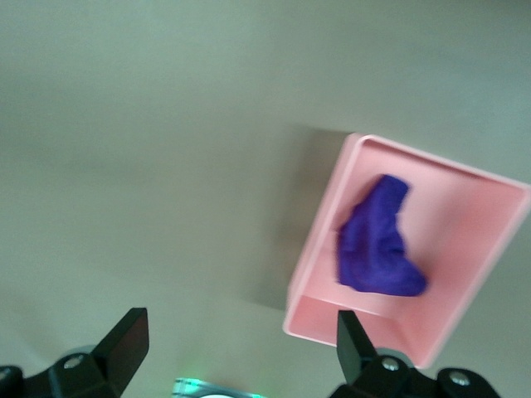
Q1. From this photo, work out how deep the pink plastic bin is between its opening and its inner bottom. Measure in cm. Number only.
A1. 9

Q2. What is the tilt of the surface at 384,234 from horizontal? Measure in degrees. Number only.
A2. 21

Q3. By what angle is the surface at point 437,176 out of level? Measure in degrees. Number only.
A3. 1

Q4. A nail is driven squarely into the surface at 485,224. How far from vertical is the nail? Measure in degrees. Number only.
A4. 88

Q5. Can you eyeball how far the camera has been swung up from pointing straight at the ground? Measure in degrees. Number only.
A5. 20

